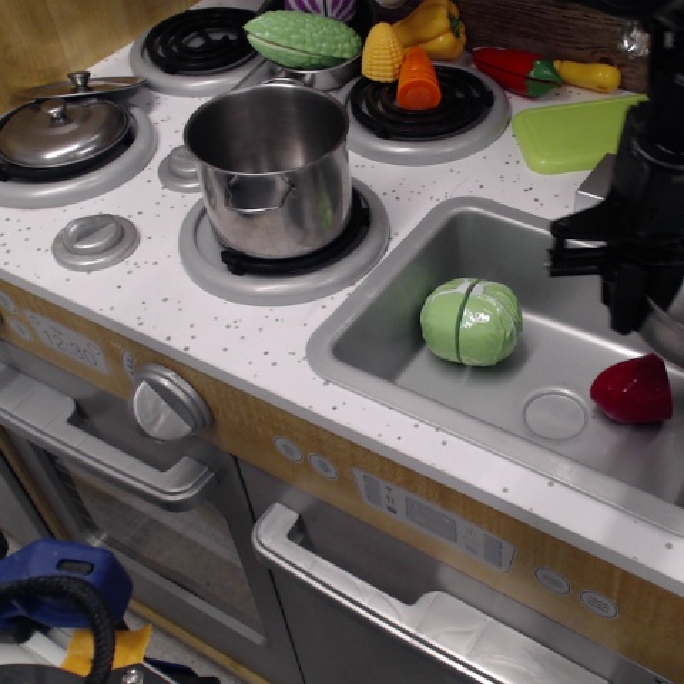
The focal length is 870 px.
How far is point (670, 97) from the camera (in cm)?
36.7
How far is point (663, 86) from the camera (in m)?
0.366
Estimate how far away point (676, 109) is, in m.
0.367
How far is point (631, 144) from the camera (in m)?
0.407
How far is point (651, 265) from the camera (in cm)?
43.2
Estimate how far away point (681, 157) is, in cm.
37.6
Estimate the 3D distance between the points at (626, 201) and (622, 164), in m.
0.019
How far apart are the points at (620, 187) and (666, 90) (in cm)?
6.7
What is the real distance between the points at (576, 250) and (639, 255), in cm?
3.1
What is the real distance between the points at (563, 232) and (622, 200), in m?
0.039
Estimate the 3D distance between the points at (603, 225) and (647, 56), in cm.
8.0
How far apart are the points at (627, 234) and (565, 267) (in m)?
0.035
